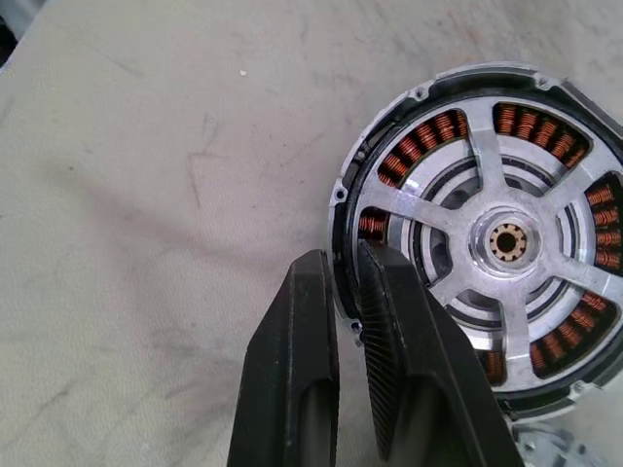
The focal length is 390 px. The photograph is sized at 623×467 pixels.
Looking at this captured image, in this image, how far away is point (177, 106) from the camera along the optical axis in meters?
0.125

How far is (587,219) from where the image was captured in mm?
101

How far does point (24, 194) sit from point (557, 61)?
0.205 metres

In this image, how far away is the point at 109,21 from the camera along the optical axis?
0.126m

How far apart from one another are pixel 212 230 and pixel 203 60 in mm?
59

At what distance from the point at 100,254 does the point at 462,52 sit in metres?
0.150

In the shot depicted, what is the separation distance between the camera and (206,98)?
0.127 metres

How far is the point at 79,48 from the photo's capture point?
0.123 meters

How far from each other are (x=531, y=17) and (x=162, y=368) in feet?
0.650

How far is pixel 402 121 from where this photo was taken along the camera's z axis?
10.6cm

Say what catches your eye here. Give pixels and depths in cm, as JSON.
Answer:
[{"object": "round copper-wound motor housing", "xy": [486, 238], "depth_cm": 9.8}]

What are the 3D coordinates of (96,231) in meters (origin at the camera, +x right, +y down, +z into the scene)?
(-0.063, -0.002, 0.115)

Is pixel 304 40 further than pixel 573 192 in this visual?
Yes

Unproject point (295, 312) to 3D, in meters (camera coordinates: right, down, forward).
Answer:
(-0.002, 0.014, 0.069)

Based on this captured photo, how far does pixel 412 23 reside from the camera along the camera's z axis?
0.488ft

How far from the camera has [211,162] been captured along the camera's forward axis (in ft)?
0.405

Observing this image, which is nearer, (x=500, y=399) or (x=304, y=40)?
(x=500, y=399)
